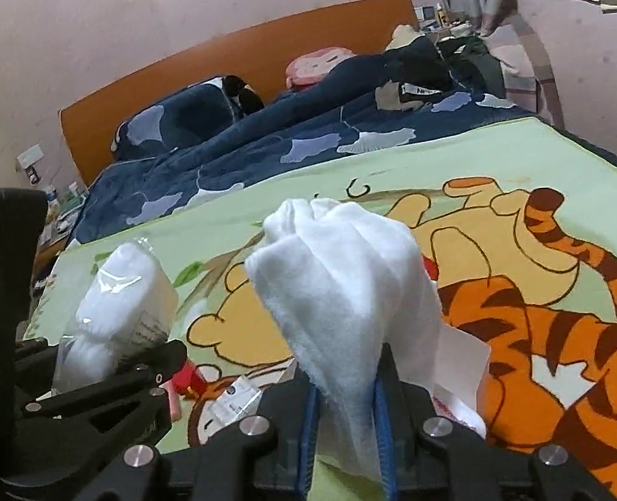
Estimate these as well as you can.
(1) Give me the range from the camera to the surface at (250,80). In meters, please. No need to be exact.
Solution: Roughly 1.70 meters.
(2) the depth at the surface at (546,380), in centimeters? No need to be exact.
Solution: It's about 42 centimeters away.
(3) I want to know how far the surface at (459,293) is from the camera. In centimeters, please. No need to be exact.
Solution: 59 centimeters.
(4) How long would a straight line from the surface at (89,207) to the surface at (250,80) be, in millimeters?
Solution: That's roughly 945 millimeters.
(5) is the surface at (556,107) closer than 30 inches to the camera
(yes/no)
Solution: no
